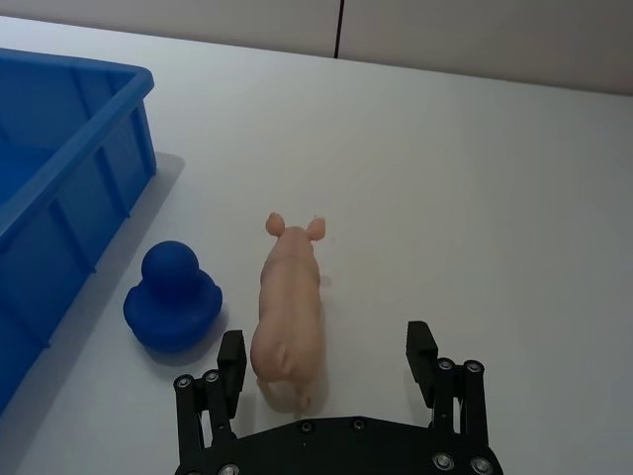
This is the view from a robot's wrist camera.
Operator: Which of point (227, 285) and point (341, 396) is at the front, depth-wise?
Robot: point (341, 396)
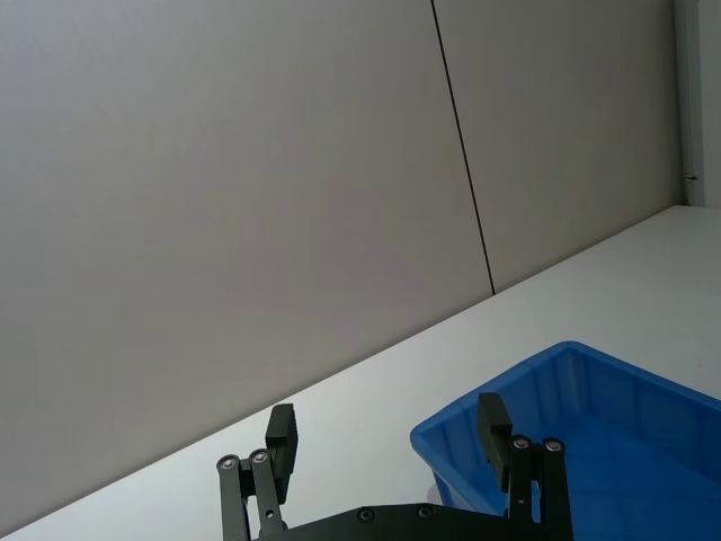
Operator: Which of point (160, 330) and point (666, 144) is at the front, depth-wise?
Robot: point (160, 330)
